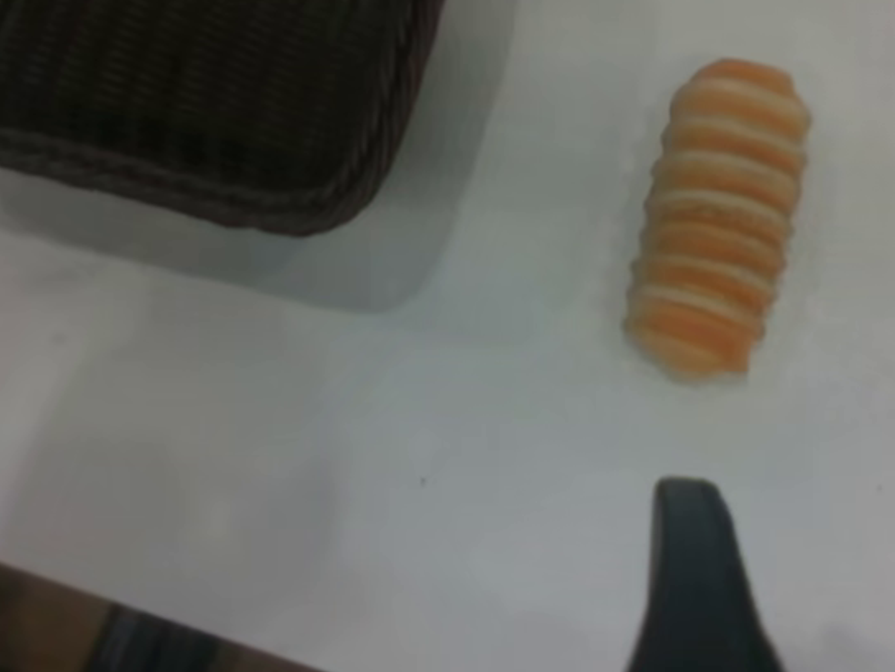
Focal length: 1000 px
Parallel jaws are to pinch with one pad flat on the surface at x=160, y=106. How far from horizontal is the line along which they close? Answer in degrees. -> 89°
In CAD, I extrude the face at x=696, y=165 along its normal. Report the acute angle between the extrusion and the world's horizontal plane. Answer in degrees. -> 75°
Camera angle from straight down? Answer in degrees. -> 20°
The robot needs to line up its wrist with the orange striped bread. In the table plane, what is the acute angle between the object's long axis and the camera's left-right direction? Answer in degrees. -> 74°
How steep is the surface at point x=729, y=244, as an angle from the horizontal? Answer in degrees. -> 8°
